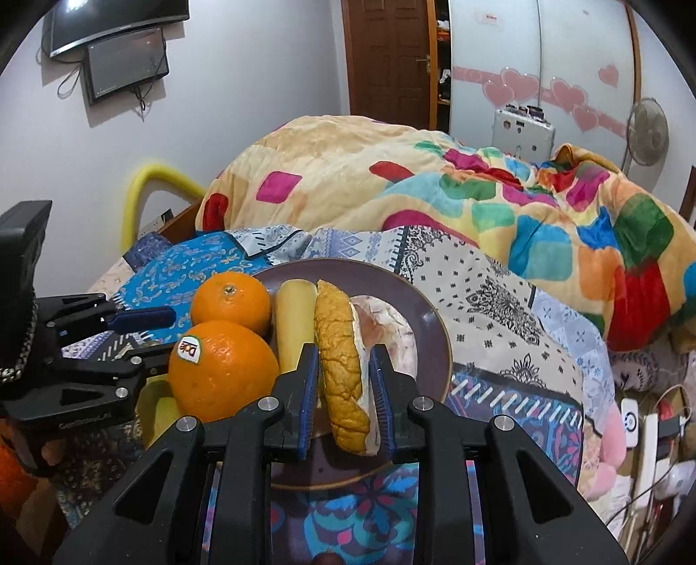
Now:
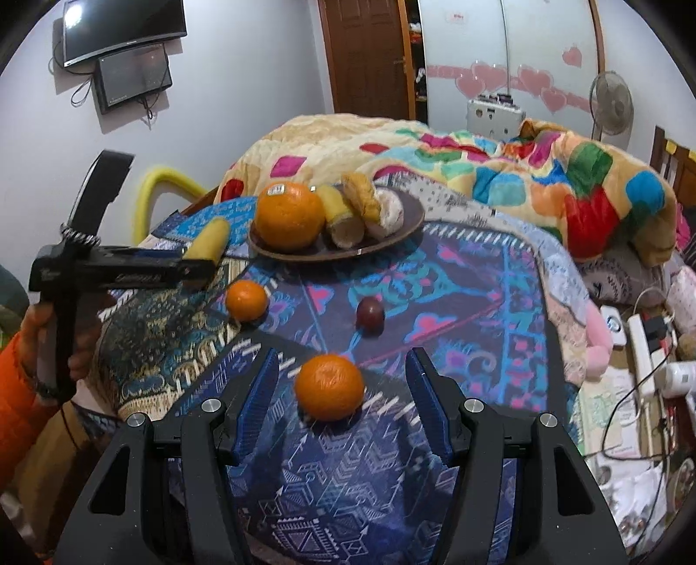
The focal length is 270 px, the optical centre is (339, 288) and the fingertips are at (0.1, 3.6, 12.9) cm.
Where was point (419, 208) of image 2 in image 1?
[443, 334]
